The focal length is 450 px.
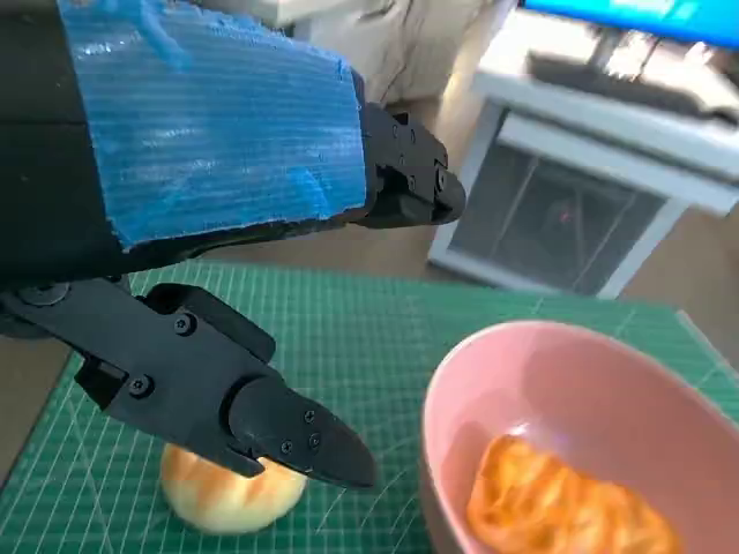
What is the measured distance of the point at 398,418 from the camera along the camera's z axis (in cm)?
32.7

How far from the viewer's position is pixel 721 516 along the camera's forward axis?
24.3cm

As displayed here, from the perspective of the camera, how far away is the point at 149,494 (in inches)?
9.96

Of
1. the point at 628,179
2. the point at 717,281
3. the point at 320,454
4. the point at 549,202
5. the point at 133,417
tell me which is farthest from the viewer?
the point at 717,281

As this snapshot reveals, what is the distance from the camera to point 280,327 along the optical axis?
1.210ft

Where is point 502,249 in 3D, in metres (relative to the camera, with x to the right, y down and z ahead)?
(0.427, -0.095, 1.434)

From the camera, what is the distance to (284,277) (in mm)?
415

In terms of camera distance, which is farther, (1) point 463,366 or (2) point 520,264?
(2) point 520,264

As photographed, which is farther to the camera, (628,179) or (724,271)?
(724,271)

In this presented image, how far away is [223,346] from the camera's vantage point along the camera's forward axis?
85mm

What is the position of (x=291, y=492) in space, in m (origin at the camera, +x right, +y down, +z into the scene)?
(-0.041, 0.113, 0.240)

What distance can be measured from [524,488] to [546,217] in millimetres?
1223

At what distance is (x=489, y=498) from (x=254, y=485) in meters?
0.13

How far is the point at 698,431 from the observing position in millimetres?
266

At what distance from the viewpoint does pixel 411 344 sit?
385 mm

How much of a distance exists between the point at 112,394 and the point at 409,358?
1.033 ft

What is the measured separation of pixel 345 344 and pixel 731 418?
0.35 m

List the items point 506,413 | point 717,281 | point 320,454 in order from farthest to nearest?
point 717,281 → point 506,413 → point 320,454

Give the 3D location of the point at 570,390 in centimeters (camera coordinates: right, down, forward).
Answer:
(13.5, 7.4, 29.9)

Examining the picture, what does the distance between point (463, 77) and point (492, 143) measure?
6.161ft

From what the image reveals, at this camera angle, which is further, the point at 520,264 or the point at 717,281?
the point at 717,281

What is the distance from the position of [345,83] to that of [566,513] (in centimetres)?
25.1

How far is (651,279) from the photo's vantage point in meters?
1.91
